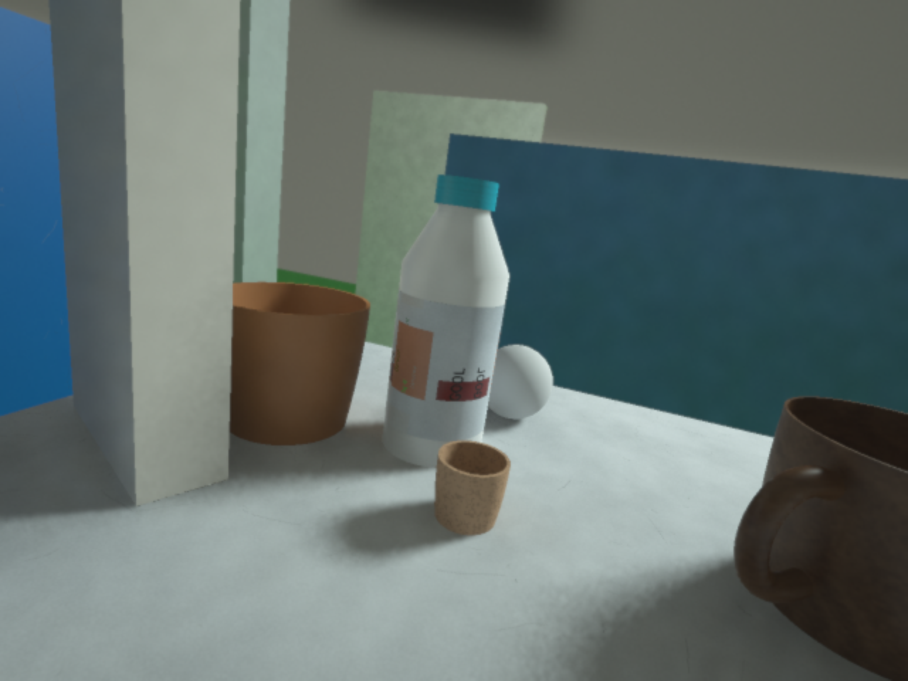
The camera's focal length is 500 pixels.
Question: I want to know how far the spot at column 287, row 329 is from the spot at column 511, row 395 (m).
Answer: 0.138 m

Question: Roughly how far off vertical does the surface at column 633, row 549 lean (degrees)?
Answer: 90°

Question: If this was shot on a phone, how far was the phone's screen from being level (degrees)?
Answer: 75°

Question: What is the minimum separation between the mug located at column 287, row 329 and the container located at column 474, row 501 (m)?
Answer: 0.071 m

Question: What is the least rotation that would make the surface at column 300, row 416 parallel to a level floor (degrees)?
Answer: 81°

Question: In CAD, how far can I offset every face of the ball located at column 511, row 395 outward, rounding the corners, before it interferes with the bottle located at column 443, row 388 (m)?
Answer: 0.021 m

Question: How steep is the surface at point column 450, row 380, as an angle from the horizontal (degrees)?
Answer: 90°

